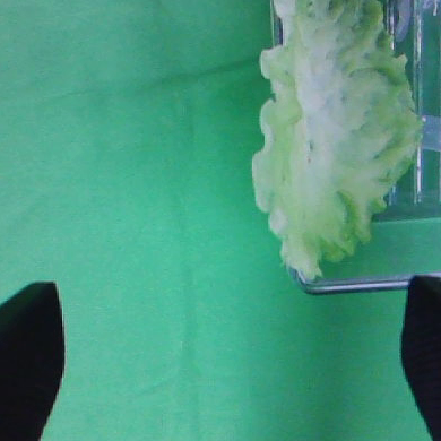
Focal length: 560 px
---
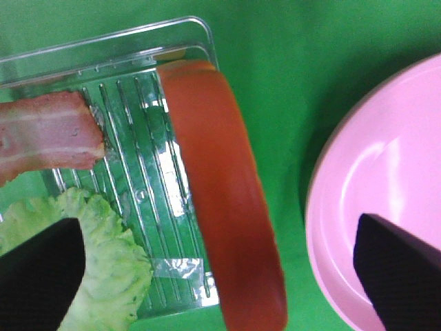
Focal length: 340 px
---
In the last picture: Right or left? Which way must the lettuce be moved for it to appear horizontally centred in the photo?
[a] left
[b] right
b
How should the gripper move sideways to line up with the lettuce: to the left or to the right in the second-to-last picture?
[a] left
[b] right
b
